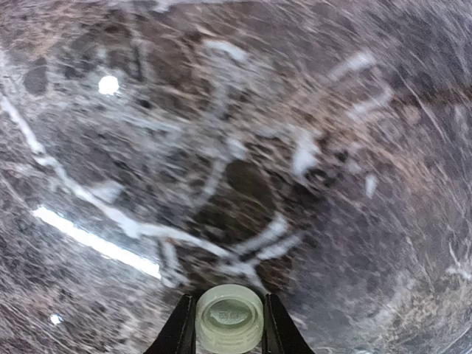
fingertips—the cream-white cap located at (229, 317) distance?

6 millimetres

